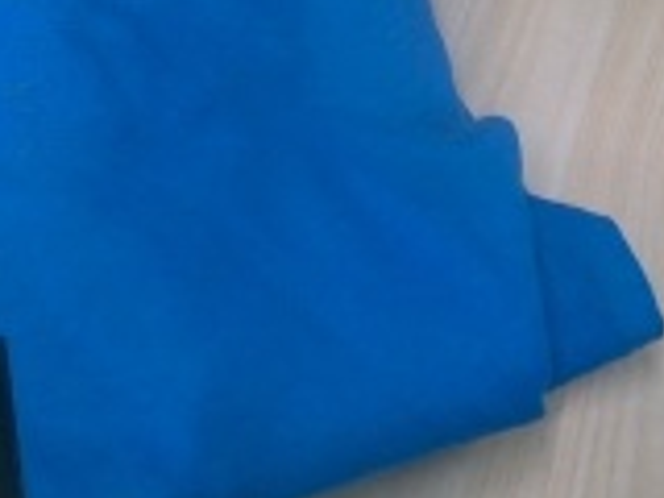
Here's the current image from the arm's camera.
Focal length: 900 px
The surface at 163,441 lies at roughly 137 millimetres from the camera.
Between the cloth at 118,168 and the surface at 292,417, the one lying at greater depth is the cloth at 118,168.
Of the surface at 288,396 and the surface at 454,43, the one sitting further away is the surface at 454,43.
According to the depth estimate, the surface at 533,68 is 207 millimetres from the camera.
